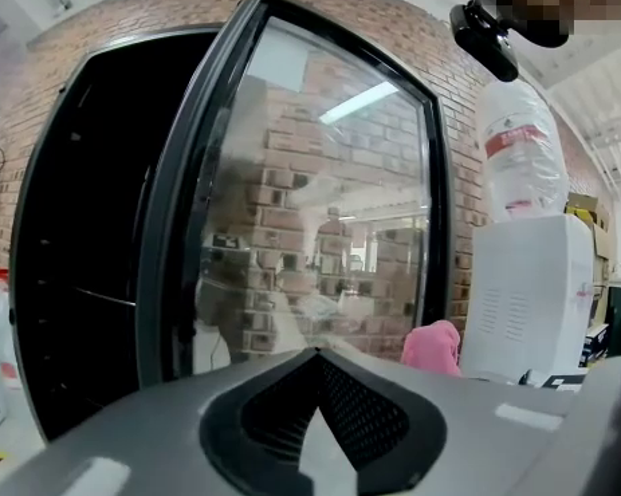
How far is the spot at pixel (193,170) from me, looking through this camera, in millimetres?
141 mm.
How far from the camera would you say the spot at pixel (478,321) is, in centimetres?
43.9 cm.
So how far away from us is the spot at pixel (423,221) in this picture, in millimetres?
294 mm.
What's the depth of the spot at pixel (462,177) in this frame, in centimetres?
68.3 cm.
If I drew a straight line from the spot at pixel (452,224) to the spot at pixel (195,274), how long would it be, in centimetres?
34.9 cm.
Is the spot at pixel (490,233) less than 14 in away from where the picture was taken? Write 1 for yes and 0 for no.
0
